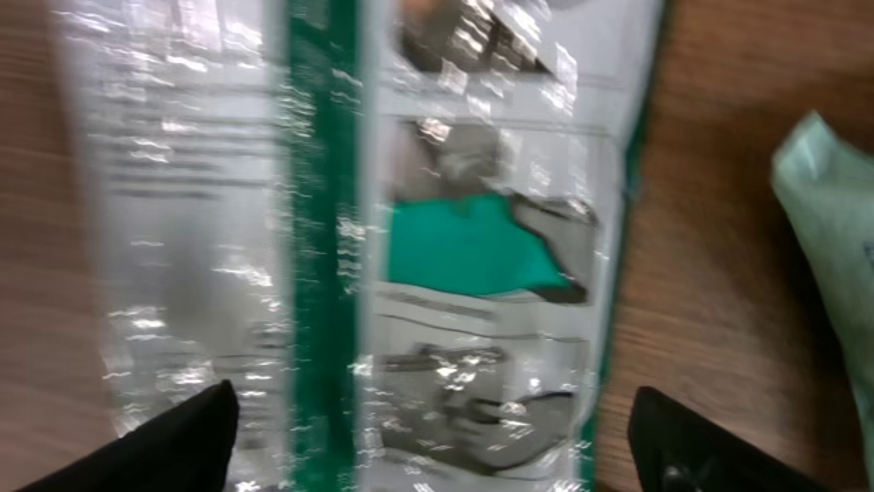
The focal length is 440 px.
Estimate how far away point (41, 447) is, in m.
0.147
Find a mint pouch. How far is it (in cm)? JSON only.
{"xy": [833, 205], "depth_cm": 8.1}
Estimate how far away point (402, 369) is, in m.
0.125
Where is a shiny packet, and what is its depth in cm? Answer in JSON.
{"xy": [451, 246], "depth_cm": 11.6}
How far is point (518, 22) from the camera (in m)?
0.102
